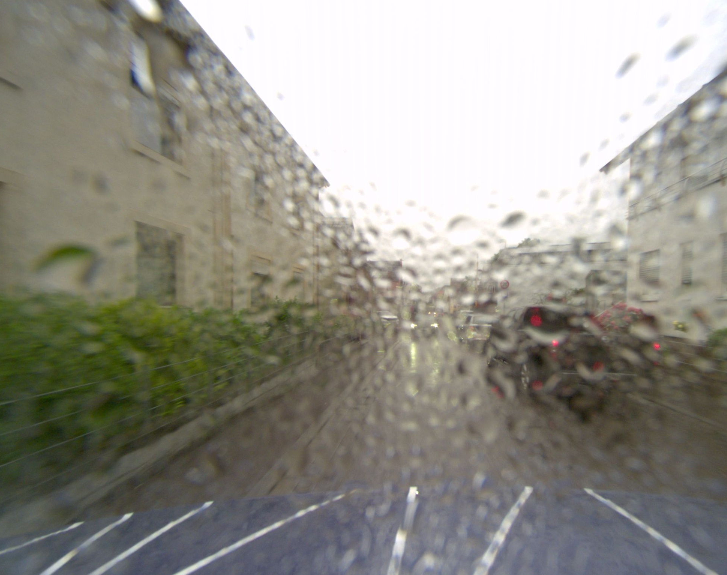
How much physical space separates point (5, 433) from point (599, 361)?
627cm

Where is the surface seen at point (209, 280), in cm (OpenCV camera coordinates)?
(-320, -11, 796)

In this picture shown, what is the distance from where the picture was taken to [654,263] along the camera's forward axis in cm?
906

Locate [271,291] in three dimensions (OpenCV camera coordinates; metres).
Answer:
(-2.62, 0.16, 10.63)

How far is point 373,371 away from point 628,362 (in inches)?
241

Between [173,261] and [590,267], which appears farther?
[590,267]

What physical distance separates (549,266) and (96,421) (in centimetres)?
2875

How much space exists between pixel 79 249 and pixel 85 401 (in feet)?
10.5

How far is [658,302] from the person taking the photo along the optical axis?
8.78 metres

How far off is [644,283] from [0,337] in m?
13.0

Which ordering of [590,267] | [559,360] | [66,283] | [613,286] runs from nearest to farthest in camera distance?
[559,360]
[66,283]
[613,286]
[590,267]

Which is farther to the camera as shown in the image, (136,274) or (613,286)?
(613,286)

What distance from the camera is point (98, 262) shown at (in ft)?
18.3

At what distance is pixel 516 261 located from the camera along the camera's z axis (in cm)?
2784

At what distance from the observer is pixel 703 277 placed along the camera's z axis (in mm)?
7074

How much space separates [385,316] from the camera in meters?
32.4

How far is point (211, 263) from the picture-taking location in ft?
26.2

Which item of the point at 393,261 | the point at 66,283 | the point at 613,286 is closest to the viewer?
the point at 66,283

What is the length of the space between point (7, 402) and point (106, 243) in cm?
366

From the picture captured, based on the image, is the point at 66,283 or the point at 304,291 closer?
the point at 66,283

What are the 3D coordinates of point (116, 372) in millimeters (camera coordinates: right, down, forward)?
(-2209, 796, 3442)

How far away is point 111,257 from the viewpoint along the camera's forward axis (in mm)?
5796

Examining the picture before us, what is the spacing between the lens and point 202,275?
25.5ft
